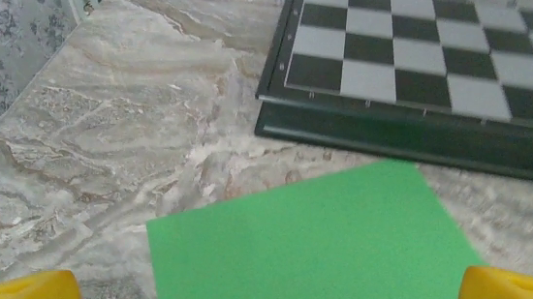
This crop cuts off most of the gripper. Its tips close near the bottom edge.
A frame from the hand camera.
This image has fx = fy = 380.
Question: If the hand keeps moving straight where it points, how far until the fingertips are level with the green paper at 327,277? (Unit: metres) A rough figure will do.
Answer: I'd say 0.10 m.

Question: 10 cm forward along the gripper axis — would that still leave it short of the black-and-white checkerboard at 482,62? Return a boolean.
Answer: True

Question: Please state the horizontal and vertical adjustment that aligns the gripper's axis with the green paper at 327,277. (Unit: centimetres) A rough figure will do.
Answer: It's 4 cm right and 10 cm down.

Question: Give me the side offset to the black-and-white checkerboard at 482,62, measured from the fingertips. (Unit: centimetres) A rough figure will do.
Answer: My estimate is 17 cm right.

